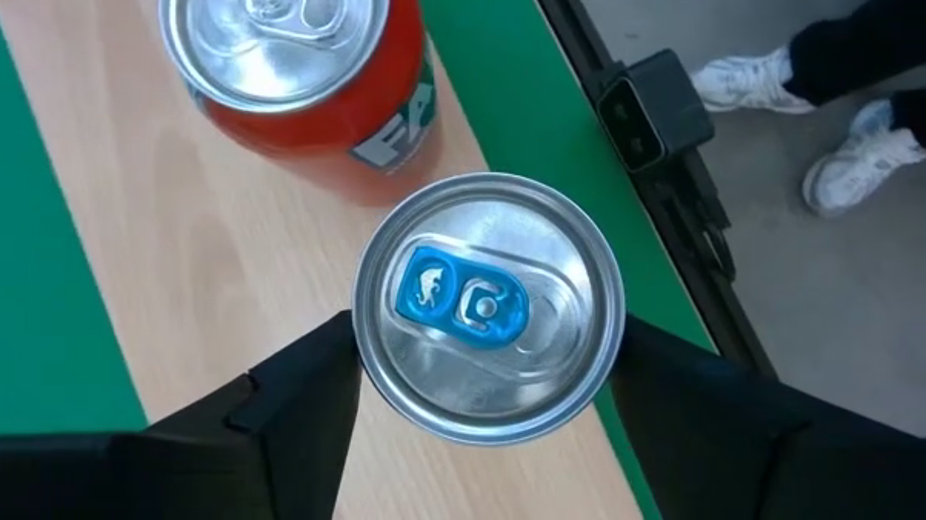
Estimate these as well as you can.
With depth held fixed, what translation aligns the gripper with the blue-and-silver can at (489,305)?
0.000 m to the right / 0.011 m up
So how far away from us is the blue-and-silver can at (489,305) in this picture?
0.098 m
